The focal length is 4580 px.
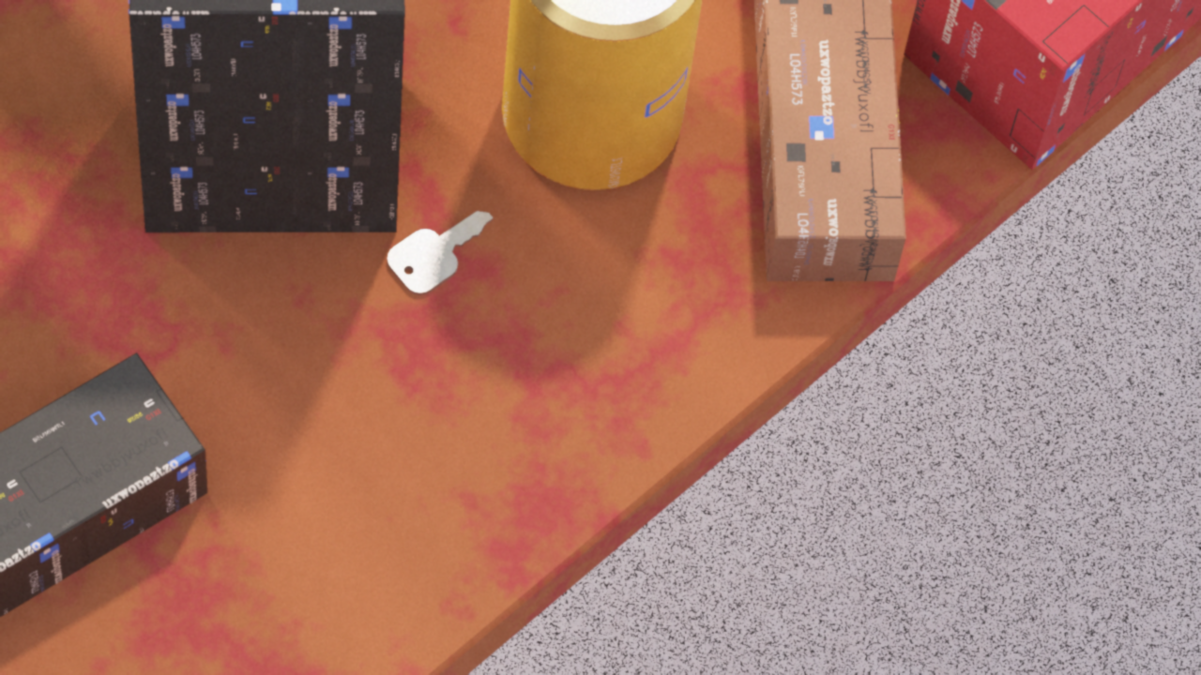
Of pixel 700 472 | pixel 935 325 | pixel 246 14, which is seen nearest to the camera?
pixel 246 14

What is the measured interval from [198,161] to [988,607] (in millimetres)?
912

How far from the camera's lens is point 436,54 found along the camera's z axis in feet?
5.51

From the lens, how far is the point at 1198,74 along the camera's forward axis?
255.2 centimetres

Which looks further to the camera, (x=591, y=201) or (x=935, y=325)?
(x=935, y=325)

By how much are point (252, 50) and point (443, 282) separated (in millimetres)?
155

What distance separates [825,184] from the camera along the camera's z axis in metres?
1.62

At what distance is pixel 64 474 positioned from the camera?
61.30 inches

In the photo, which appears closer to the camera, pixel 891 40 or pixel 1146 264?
pixel 891 40

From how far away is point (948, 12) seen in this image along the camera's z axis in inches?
64.51

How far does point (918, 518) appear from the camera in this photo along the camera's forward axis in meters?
2.43

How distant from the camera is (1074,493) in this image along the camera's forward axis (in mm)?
2441

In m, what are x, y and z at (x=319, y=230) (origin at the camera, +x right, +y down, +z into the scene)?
(-0.101, -0.039, 1.643)

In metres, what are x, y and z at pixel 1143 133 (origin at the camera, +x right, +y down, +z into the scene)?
(0.300, -0.113, 2.535)

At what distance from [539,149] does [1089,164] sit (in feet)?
3.06

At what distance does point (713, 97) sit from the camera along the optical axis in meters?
1.68

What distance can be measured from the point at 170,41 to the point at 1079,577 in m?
1.02
